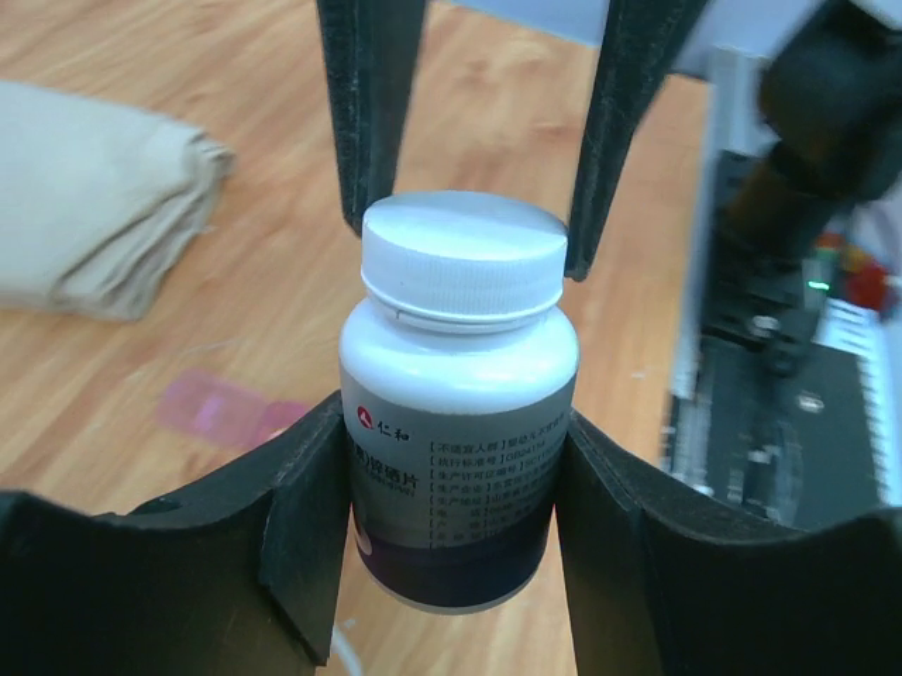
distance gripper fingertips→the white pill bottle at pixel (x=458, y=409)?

approximately 5.5 cm

